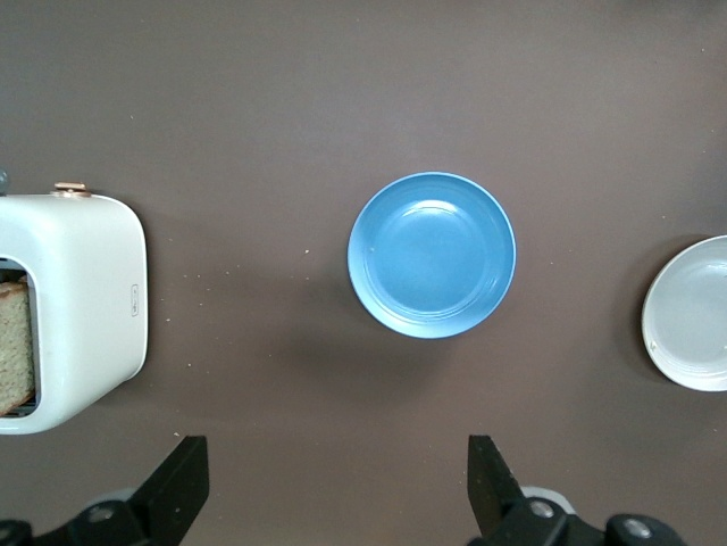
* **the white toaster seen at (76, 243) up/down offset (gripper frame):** 7 cm up
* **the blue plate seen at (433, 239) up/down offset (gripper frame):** 8 cm up
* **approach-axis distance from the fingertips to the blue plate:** 38 cm
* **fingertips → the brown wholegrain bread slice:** 37 cm
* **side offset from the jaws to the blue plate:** 9 cm right
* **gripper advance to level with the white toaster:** 25 cm
